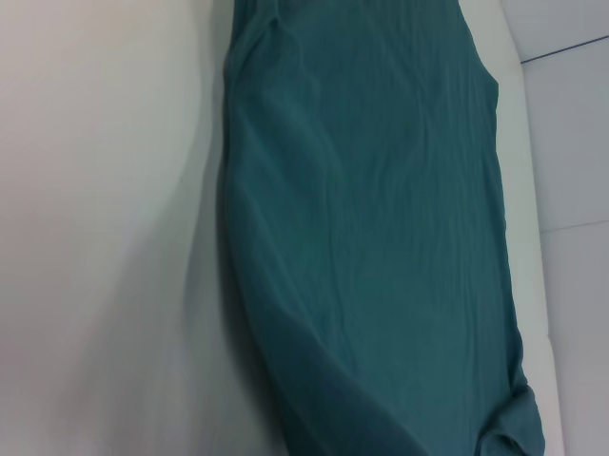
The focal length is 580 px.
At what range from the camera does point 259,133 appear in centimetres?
24.6

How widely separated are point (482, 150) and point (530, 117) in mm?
507

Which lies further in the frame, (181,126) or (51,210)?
(181,126)

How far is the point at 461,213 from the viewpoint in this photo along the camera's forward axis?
545mm

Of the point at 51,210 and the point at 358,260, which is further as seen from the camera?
the point at 358,260

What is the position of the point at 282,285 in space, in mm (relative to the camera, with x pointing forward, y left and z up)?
(243, 7, -23)

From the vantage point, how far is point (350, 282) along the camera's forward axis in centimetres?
31.2

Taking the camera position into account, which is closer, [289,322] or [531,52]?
[289,322]

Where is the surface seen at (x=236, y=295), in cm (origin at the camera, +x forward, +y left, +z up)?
(22.6, 2.4, -2.5)

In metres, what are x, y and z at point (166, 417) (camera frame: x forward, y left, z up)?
(0.184, 0.042, -0.059)

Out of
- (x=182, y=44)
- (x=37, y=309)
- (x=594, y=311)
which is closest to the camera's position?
(x=37, y=309)

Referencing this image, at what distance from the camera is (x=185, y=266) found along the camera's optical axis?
0.203 metres

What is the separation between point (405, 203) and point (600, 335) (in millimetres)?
621

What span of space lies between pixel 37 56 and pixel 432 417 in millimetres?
324

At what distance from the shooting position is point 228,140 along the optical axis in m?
0.241

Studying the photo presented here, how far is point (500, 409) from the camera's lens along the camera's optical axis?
527 mm

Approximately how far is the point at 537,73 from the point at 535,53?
4.0 cm

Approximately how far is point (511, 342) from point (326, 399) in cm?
43.2

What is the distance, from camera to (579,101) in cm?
107.5

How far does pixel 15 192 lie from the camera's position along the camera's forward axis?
5.99 inches

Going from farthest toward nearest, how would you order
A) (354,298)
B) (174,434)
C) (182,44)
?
(354,298) → (182,44) → (174,434)

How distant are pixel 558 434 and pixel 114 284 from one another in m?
0.801

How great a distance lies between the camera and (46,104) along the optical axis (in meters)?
0.165
